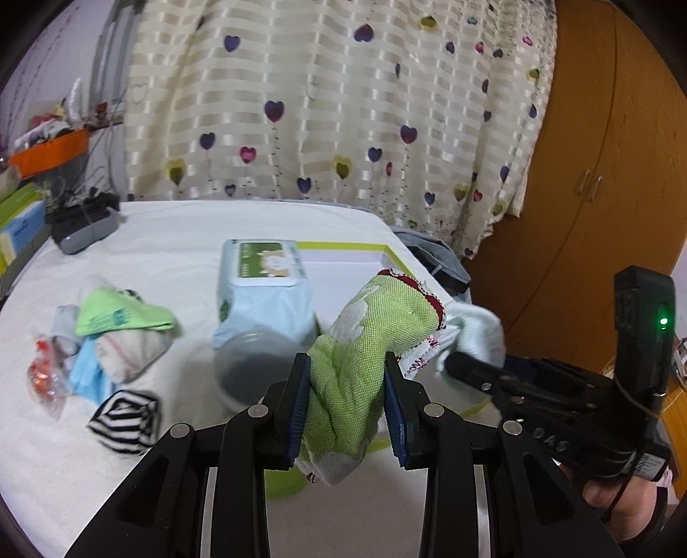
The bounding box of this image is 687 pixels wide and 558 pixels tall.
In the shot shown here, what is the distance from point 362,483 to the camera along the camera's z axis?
169 millimetres

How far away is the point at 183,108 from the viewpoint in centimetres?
43.8

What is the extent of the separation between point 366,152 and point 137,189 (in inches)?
24.71

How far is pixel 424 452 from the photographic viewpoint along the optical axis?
6.3 cm

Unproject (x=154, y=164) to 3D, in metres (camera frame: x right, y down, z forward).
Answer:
(-0.464, -0.313, 0.473)

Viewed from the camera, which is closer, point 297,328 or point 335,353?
point 335,353

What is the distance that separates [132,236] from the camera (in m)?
0.34

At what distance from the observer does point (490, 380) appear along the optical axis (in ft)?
0.45

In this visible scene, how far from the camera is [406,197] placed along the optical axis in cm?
89.1

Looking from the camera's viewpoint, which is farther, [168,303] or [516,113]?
[516,113]

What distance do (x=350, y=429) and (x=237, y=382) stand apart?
3.93 inches

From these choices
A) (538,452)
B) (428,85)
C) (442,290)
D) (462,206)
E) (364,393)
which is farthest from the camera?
(462,206)

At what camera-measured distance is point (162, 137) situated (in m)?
0.45

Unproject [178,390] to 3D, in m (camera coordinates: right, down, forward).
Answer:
(-0.147, 0.089, 0.192)

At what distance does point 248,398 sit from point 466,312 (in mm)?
158

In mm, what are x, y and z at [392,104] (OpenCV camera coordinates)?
(142, -534, 611)

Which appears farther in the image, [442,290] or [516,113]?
[516,113]

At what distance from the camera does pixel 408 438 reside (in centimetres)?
6.8

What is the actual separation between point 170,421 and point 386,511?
19.0 cm

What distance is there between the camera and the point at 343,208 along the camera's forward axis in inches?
23.22

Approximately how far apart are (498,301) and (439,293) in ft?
2.43

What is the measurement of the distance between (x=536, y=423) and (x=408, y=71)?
89.7 cm

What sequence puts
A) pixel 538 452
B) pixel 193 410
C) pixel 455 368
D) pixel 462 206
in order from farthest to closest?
pixel 462 206
pixel 193 410
pixel 455 368
pixel 538 452
